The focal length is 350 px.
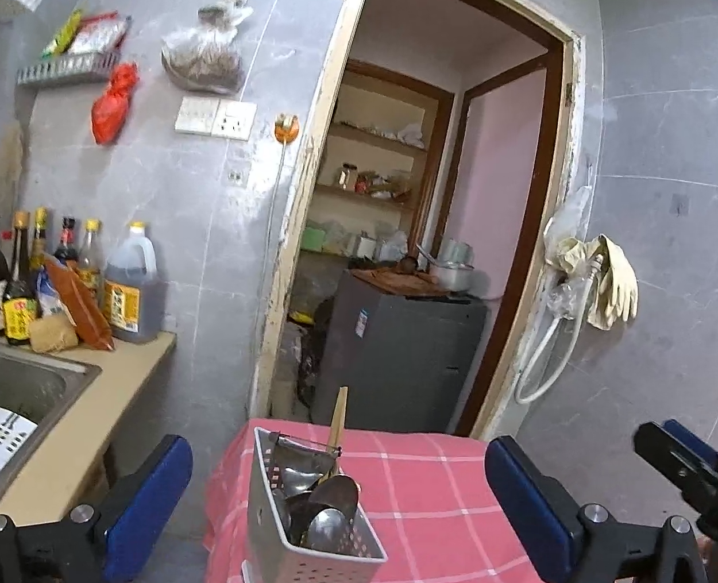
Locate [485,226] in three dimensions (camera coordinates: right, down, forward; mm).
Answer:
(585, -312, 1563)

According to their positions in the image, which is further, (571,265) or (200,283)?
(571,265)

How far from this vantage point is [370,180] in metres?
2.112

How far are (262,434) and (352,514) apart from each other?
0.091 m

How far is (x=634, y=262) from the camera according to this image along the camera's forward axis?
0.734m

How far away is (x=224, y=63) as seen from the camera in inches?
22.51

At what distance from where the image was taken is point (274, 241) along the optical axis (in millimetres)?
762

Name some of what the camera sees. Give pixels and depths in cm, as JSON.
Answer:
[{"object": "doorway", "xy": [402, 224], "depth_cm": 222.9}, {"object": "wooden chopstick", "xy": [338, 420], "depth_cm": 27.7}, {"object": "white perforated utensil caddy", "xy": [311, 558], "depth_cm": 15.1}, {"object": "grey cabinet", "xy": [397, 362], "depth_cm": 131.1}, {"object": "pink checked cloth", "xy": [448, 540], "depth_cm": 34.9}]

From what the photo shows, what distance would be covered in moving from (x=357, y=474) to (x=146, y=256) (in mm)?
575

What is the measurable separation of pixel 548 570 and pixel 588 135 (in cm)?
120.3

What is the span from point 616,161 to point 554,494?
114.2cm

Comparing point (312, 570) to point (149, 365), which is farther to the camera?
point (149, 365)

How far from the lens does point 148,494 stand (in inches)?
2.73

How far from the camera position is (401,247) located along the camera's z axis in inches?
81.88

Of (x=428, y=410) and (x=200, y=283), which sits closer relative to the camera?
(x=200, y=283)

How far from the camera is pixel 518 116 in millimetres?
1369

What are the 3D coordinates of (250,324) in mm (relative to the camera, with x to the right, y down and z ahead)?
(-250, 72, 785)

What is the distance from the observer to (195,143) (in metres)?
0.664
